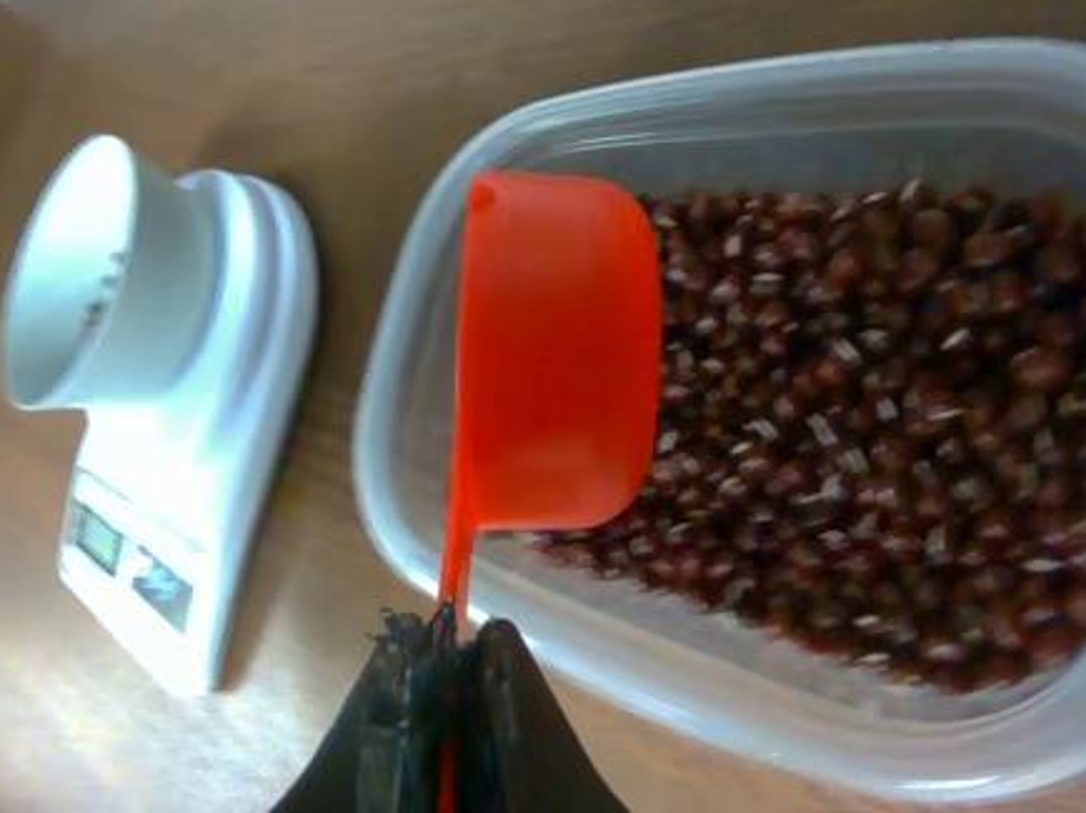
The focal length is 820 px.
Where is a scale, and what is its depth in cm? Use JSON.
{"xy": [158, 316], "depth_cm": 31.7}
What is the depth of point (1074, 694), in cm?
10.1
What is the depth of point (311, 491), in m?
0.330
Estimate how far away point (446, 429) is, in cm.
20.7
